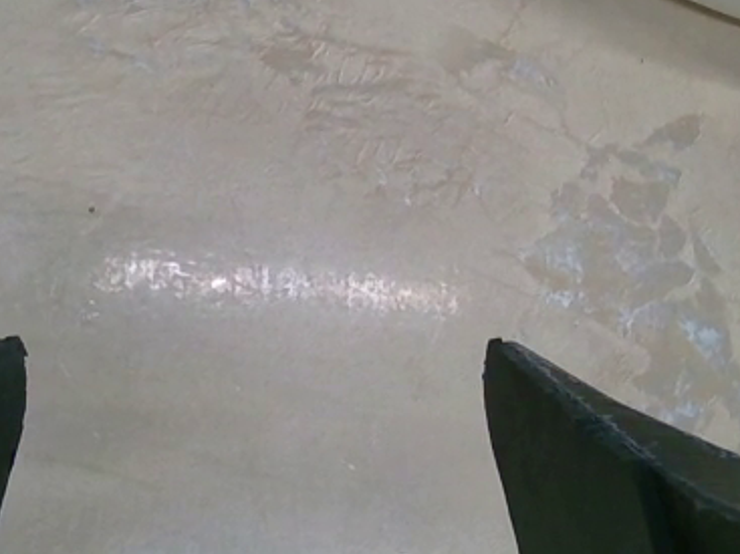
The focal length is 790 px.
Query: Which one is farther, camera-wise: point 692,444 or point 428,97?
Result: Point 428,97
Query: Which one is farther, camera-wise: point 565,436 or point 182,512?
Result: Point 182,512
Query: Which one is farther, camera-wise: point 561,508 or point 365,295?
Result: Point 365,295
Query: How far would I have to move to get from point 589,291 to point 428,97 in a straight line?
Result: 10.1 cm
Query: Report the point-to-point distance between point 565,436 and point 182,512.
Result: 17.7 cm
Query: Using depth, how far is point 365,295 from point 561,508?
Result: 17.9 cm
Query: Depth to point 589,291, please.
Result: 32.5 cm
